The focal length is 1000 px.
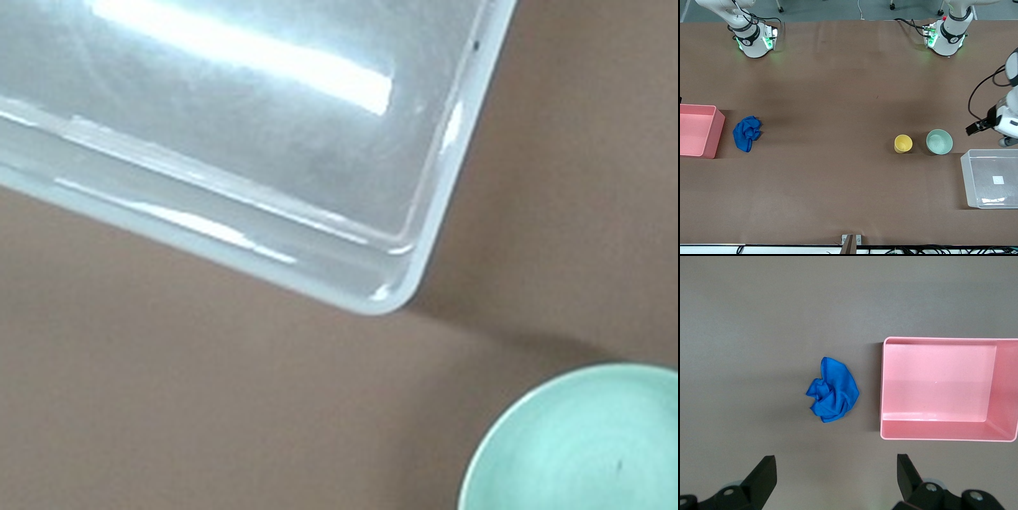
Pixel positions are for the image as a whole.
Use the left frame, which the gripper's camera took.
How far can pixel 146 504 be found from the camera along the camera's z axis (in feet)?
1.357

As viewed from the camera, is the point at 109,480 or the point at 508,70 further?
the point at 109,480

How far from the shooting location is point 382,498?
39.8 cm

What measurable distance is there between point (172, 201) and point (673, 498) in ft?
0.747

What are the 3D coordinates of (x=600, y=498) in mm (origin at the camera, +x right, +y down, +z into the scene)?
(105, 98, 384)

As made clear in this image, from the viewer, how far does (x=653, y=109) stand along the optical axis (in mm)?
373

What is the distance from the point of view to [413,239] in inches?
15.37

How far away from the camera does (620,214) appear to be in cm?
37.7

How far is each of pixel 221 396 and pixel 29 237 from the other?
9.6 centimetres

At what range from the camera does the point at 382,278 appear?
0.369 metres

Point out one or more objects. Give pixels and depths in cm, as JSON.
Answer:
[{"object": "box", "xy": [499, 14], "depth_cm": 34.7}]

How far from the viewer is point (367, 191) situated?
393 mm

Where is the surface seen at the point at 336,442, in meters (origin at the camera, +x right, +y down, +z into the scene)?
(0.000, 0.075, 0.400)

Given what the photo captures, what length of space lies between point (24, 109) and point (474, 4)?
17.7cm

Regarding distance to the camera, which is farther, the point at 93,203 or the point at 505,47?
the point at 505,47

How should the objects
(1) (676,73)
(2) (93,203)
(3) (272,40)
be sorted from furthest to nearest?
(3) (272,40), (1) (676,73), (2) (93,203)

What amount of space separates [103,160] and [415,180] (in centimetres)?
12.0

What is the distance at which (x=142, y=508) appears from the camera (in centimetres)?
41.4
